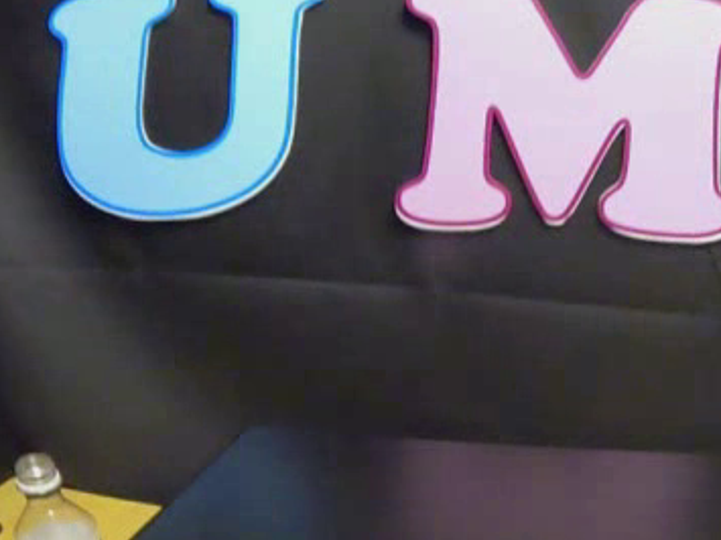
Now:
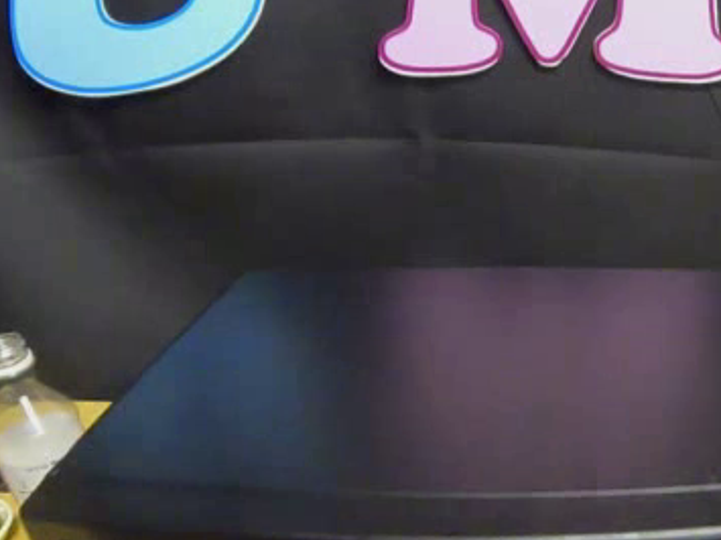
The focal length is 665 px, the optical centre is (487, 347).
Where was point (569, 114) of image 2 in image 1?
[572, 270]
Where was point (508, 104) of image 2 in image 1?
[515, 259]
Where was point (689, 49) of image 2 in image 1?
[691, 208]
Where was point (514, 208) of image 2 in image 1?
[515, 356]
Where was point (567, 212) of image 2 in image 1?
[565, 362]
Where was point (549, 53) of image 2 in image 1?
[555, 212]
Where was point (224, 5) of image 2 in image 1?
[254, 142]
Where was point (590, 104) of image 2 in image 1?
[592, 261]
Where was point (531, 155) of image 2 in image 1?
[533, 307]
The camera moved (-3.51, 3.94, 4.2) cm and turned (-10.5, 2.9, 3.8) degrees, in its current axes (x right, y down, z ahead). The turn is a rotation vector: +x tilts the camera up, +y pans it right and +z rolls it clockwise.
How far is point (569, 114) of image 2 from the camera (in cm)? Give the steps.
Same point in image 1: (572, 270)
Lens distortion: too large to triangulate
Depth ≈ 58.7 cm
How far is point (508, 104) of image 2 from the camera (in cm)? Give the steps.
Same point in image 1: (515, 259)
Lens distortion: too large to triangulate
Depth ≈ 57.8 cm
